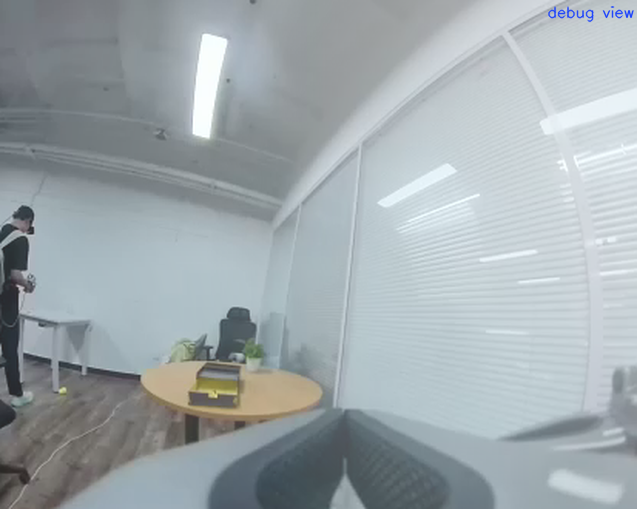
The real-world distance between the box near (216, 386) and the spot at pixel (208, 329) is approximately 8.0 feet.
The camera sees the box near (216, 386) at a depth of 3.2 feet.
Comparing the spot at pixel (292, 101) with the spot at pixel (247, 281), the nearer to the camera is the spot at pixel (292, 101).
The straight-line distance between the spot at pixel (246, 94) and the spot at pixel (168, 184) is 5.7 feet.
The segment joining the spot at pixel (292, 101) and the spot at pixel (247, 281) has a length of 8.4 feet.
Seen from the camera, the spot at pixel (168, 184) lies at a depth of 10.8 feet.
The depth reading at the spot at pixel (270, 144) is 11.4 feet.
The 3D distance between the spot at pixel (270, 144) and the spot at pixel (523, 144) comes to 11.3 feet.
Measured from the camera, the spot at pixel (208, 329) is 10.2 feet away.
